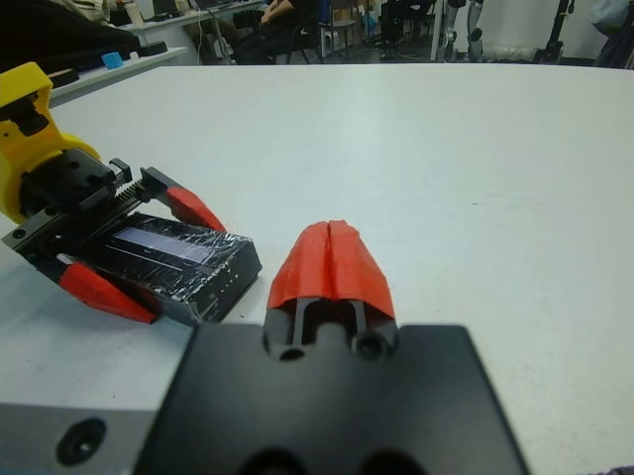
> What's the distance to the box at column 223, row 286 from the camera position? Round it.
0.16 meters
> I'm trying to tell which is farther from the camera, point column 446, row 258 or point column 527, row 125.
point column 527, row 125
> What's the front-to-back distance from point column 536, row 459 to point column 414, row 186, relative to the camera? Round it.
0.15 meters
